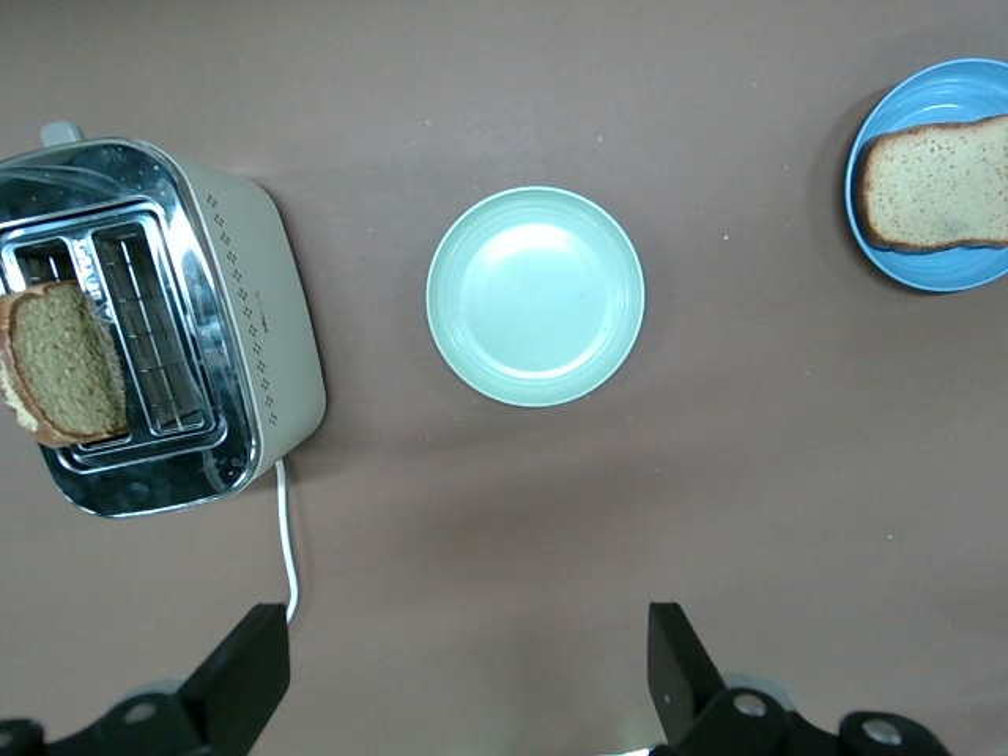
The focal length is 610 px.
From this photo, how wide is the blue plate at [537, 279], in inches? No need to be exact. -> 8
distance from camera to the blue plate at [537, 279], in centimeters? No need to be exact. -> 57
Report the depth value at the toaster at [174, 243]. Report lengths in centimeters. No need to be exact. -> 39
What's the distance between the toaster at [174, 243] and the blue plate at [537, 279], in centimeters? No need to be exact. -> 30
